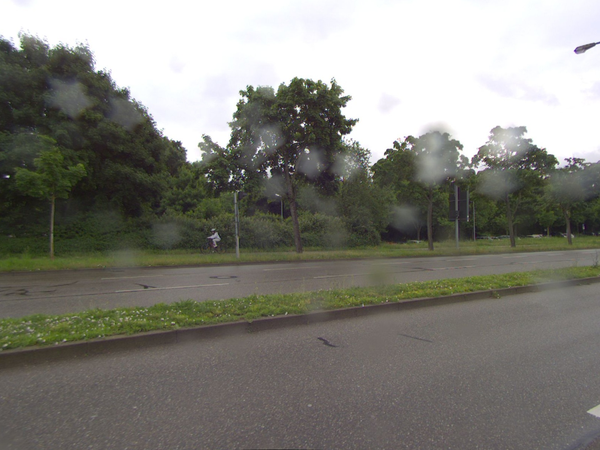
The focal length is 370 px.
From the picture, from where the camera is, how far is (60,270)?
14.0 m

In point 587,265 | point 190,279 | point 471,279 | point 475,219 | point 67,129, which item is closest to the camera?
point 471,279

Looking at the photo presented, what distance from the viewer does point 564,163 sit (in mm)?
41539

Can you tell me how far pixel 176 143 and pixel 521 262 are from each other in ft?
132

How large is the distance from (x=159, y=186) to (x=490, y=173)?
28.5 m

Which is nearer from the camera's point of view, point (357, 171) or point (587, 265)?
point (587, 265)

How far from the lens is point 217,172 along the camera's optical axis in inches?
781

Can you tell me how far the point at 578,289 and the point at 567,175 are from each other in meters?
39.5

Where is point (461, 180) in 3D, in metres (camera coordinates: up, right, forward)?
(2.94, 11.06, 26.11)

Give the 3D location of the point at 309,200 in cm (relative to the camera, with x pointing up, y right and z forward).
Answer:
(230, 92, 3593)

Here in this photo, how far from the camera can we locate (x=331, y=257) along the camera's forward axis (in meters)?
21.5

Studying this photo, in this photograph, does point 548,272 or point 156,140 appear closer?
point 548,272

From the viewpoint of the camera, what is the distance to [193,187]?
3674 cm

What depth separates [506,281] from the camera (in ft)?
30.4

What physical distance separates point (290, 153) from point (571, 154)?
3249 centimetres

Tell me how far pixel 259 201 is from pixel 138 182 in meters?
22.8

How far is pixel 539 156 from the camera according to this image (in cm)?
3393

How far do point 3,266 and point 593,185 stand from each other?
1983 inches

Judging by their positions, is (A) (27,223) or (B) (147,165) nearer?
(A) (27,223)

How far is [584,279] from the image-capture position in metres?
11.2

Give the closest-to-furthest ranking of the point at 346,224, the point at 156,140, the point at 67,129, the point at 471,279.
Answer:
the point at 471,279 → the point at 67,129 → the point at 156,140 → the point at 346,224

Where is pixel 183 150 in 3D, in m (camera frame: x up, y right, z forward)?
(8.72, -14.18, 44.19)

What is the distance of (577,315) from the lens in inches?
256
